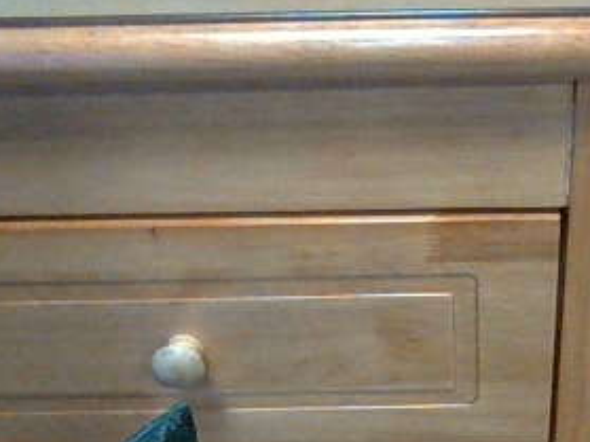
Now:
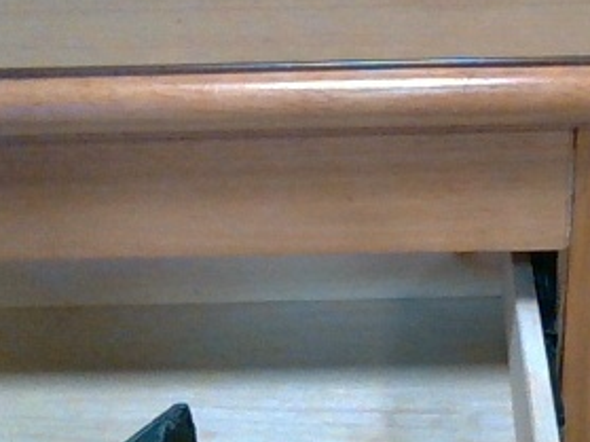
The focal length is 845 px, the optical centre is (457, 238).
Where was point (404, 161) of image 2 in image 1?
[405, 115]
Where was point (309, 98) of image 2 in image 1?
[312, 47]
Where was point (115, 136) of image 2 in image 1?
[118, 87]
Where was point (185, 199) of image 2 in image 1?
[187, 153]
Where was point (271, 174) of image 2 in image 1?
[273, 127]
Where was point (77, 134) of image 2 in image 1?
[80, 85]
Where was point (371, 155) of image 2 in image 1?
[372, 108]
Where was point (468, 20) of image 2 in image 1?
out of view
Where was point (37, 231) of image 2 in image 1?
[39, 185]
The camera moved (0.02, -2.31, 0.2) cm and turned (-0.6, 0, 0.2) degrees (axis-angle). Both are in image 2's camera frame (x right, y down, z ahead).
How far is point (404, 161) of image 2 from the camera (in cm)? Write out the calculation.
Same point in image 1: (405, 115)
Lens distortion: small
Corrected for the turn = (405, 115) rotated by (0.6, 0, -0.2) degrees = (404, 106)
Disparity in y = 106 - 161 = -55 px
Pixels from centre = 106 - 238 = -132 px
Depth = (focal length · move down - pixels from centre · move ahead) / disparity = (845 · (-2.31) - (-132) · 0.2) / (-55) = (-1951.95 - (-26.4)) / (-55) = -1925.55 / (-55) = 35.0 cm
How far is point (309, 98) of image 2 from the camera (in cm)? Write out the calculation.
Same point in image 1: (312, 47)
Lens distortion: small
Corrected for the turn = (312, 47) rotated by (0.6, 0, -0.2) degrees = (311, 38)
Disparity in y = 38 - 98 = -60 px
Pixels from centre = 38 - 238 = -200 px
Depth = (focal length · move down - pixels from centre · move ahead) / disparity = (845 · (-2.31) - (-200) · 0.2) / (-60) = (-1951.95 - (-40)) / (-60) = -1911.95 / (-60) = 31.9 cm
